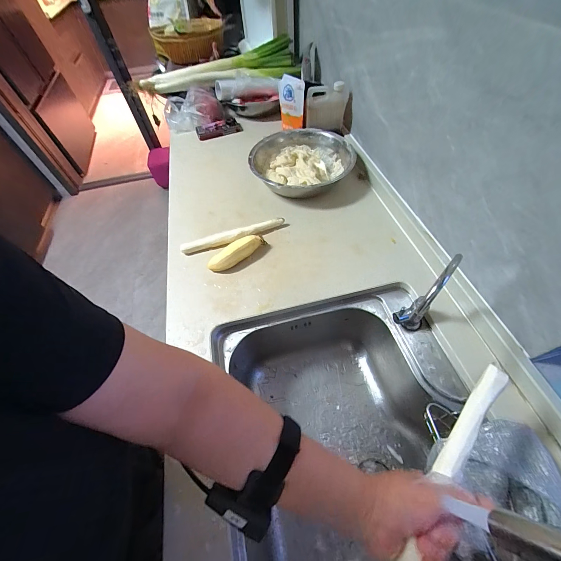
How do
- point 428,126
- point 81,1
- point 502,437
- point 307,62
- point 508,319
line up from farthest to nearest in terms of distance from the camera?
point 81,1 > point 307,62 > point 428,126 > point 508,319 > point 502,437

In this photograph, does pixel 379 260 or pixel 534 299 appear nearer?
pixel 534 299

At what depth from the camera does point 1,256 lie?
18.4cm

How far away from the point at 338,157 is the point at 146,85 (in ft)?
2.664

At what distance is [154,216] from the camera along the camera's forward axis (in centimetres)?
189.4

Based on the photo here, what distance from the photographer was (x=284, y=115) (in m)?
0.842

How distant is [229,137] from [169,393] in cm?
97.5

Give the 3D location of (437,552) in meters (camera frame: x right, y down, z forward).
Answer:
(0.150, 0.260, 0.250)

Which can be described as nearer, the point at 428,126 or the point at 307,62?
the point at 428,126

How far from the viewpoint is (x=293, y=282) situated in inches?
23.33

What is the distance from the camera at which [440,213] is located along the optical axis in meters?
0.552

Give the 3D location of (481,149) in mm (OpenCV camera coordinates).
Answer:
(324, -212, 422)

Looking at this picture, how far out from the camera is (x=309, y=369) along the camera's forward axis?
711 millimetres

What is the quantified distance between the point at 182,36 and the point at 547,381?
4.700 ft

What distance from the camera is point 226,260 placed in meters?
0.601

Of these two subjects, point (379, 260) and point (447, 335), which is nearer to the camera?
point (447, 335)

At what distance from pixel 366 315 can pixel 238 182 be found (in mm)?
563

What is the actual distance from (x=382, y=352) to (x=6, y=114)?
2.633m

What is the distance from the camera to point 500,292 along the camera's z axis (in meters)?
0.466

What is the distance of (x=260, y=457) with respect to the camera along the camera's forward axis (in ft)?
0.817

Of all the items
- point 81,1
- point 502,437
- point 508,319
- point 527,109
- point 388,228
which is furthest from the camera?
point 81,1

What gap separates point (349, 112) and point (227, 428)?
3.102 feet

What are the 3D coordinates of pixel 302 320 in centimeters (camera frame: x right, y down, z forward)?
(4.9, 8.8, 58.6)
